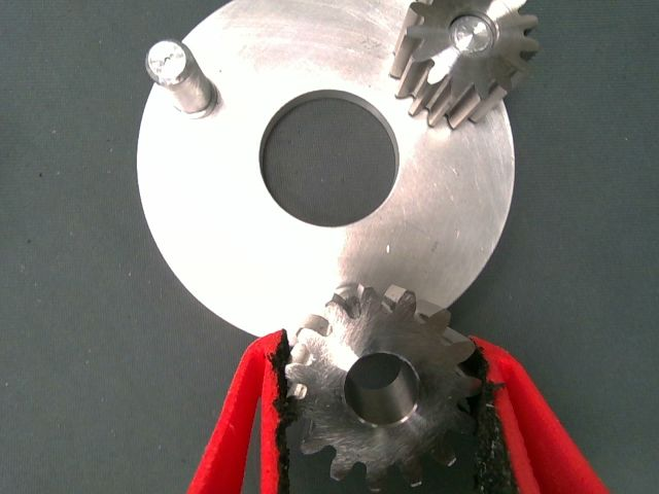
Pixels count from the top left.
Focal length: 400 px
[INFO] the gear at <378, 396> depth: 87 mm
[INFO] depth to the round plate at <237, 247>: 137 mm
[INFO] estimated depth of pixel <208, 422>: 140 mm
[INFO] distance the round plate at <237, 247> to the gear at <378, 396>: 74 mm
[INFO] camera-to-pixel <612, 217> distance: 151 mm
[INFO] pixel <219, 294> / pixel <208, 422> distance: 46 mm
